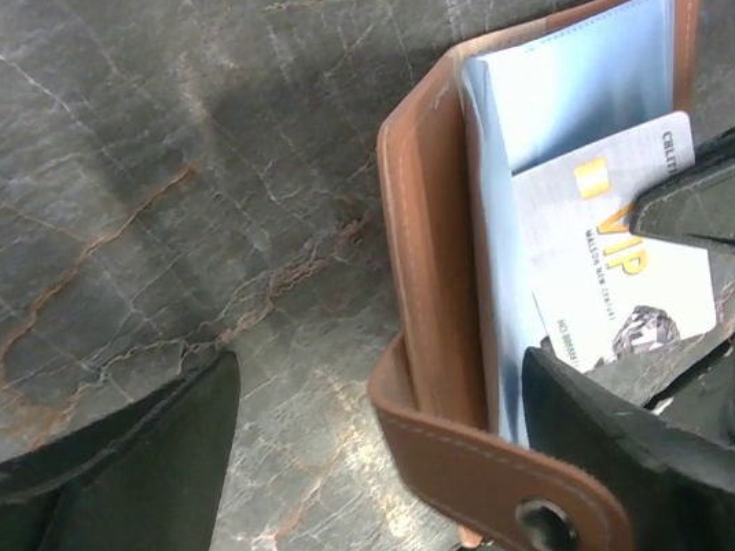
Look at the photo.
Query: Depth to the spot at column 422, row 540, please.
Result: 215 mm, roughly.
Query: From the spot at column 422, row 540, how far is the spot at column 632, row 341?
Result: Somewhere around 104 mm.
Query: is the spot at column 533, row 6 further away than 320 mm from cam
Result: No
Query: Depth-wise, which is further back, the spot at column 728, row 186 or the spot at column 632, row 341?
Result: The spot at column 632, row 341 is further.
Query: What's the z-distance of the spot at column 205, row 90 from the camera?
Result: The camera is 130 mm from the spot at column 205, row 90.
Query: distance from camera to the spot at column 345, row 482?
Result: It's roughly 187 mm from the lens.
